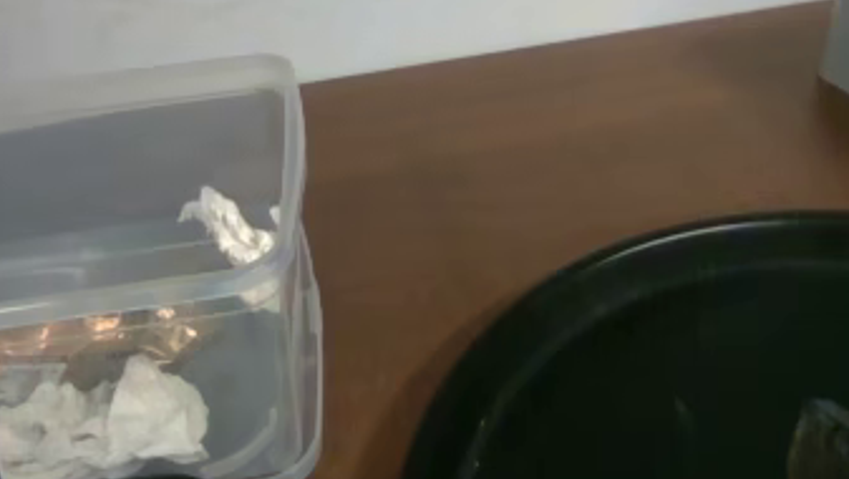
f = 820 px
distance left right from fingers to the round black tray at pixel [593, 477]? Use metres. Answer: My estimate is 0.071 metres right.
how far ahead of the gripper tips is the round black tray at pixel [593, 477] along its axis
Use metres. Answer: 0.143 metres along the approach axis.
